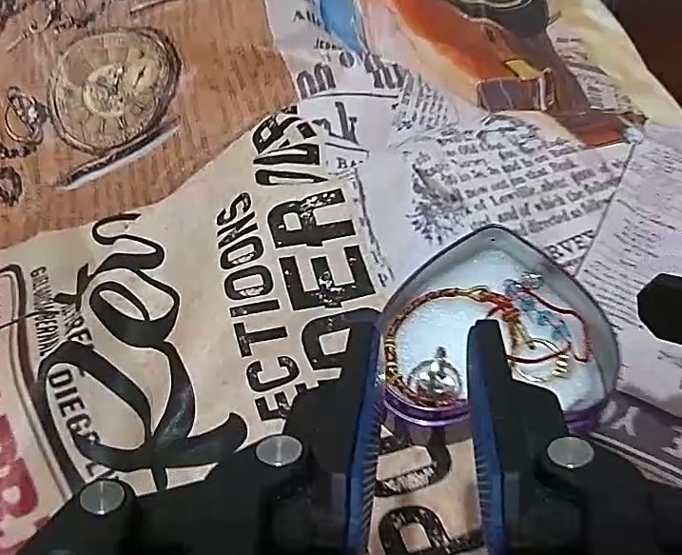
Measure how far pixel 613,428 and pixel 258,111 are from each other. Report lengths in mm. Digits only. 337
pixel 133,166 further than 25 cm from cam Yes.
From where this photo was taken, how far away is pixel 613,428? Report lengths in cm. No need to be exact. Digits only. 22
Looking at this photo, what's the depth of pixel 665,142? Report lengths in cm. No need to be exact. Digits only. 33
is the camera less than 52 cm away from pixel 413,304 Yes.
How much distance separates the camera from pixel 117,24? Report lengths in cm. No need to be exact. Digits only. 49
